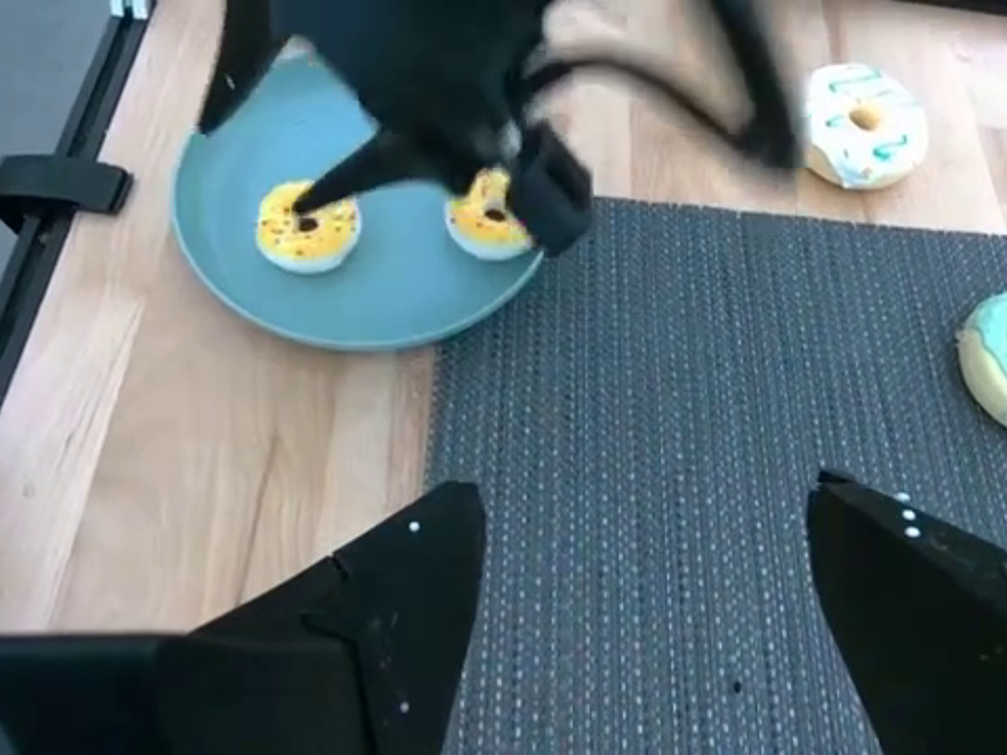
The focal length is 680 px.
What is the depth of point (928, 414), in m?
0.35
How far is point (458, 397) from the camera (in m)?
0.32
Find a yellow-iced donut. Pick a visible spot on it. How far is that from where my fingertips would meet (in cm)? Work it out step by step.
Where the fingertips would meet: at (645, 498), depth ≈ 10.9 cm
Yellow-iced donut: at (305, 242), depth ≈ 31.8 cm
Forward = object depth - fingertip depth = 31.8 - 10.9 = 20.9 cm
Right of the fingertips ≈ -13.9 cm
Down from the fingertips ≈ -8.4 cm
Total distance = √(forward² + right² + down²) = √(20.9² + (-13.9)² + (-8.4)²) = 26.5 cm
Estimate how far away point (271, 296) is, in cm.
31.8
